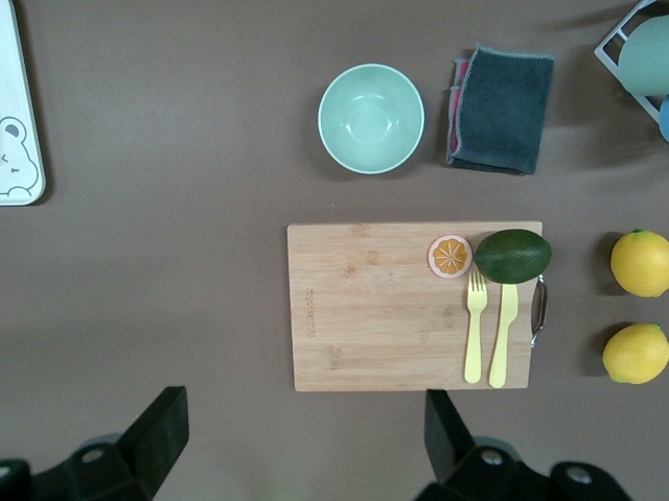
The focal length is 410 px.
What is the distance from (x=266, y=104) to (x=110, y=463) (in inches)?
18.50

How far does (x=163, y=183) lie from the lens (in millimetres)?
528

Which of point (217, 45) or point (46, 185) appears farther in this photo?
point (46, 185)

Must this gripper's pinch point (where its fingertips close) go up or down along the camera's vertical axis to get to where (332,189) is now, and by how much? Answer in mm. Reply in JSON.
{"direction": "up", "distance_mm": 141}

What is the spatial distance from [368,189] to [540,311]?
0.289 meters

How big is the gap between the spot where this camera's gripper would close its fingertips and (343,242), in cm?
37.1

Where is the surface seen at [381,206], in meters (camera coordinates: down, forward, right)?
(-0.060, 0.529, 0.057)

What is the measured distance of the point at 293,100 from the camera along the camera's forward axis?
19.86 inches

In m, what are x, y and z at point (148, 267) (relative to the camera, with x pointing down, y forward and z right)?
(0.021, 0.552, -0.258)

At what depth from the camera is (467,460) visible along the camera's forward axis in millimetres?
105

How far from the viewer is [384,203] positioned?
528 millimetres

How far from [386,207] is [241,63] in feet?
0.834

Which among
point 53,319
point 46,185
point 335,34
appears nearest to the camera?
point 335,34

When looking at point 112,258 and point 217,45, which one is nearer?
point 217,45

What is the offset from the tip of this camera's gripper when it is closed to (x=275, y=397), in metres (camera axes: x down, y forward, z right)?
(0.152, 0.425, -0.079)

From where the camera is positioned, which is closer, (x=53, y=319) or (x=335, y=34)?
(x=335, y=34)

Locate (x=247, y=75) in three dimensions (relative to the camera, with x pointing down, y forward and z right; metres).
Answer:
(-0.219, 0.499, -0.112)

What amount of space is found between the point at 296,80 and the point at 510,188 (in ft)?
1.000

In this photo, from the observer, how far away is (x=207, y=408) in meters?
0.595

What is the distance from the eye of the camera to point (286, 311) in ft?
1.841

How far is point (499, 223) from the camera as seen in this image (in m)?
0.522

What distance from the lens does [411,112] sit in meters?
0.467

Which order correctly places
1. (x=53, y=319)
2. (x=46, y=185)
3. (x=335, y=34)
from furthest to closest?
(x=53, y=319), (x=46, y=185), (x=335, y=34)

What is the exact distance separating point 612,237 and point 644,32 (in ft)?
0.790

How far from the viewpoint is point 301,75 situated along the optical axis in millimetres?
498

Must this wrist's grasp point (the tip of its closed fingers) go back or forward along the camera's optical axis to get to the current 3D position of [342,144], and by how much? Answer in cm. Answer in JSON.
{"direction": "forward", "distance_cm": 32.9}

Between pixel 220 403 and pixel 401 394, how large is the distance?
26.7 cm
